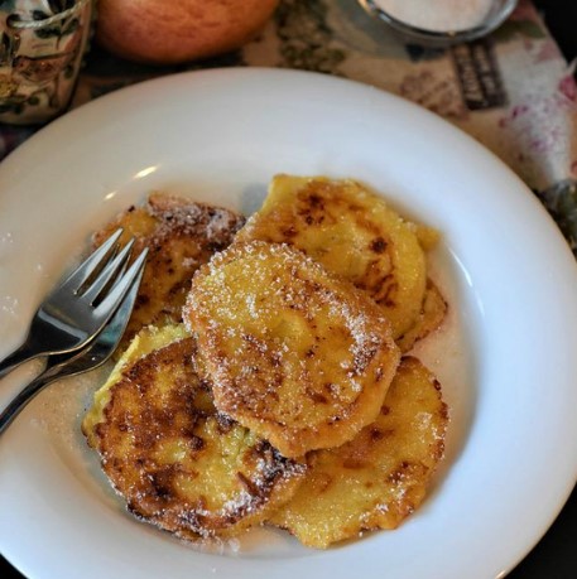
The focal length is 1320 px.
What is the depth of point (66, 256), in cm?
52.0
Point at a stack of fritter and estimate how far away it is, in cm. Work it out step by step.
Pixel: (275, 367)
Edges: (202, 536), (354, 183)
Span in pixels = sqrt((354 - 202)^2 + (536 - 183)^2) = 384 px
Actual span ≈ 13.7 cm
Distance from the camera = focal length * actual span / span in pixels = 1320 * 13.7 / 384 = 47.1 cm
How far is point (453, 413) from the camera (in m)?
0.502
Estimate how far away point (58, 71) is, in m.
0.535
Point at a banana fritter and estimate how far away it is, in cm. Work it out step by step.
Pixel: (186, 449)
Edges: (113, 379), (259, 522)
Span in pixels = sqrt((259 - 113)^2 + (522 - 379)^2) = 204 px
Actual span ≈ 7.2 cm
Distance from the camera = focal length * actual span / span in pixels = 1320 * 7.2 / 204 = 46.6 cm
